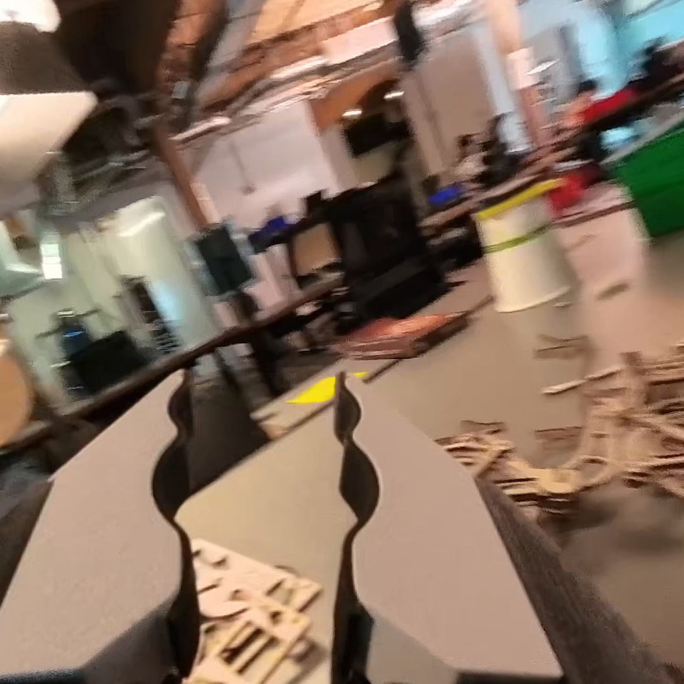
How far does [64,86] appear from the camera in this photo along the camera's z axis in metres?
0.517

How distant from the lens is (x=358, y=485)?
0.334ft

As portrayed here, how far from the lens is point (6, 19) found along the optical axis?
19.82 inches

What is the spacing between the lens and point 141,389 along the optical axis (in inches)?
102.64

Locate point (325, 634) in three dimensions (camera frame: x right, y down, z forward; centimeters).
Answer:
(-0.9, 14.5, 22.8)

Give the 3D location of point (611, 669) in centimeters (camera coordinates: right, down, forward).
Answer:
(3.3, 4.2, 6.2)

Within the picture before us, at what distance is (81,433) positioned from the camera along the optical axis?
172.89 inches

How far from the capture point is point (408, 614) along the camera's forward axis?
6.6 centimetres

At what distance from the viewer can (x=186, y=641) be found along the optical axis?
6.5 centimetres

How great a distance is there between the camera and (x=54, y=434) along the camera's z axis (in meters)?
2.030

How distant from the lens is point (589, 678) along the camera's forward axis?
0.061 m
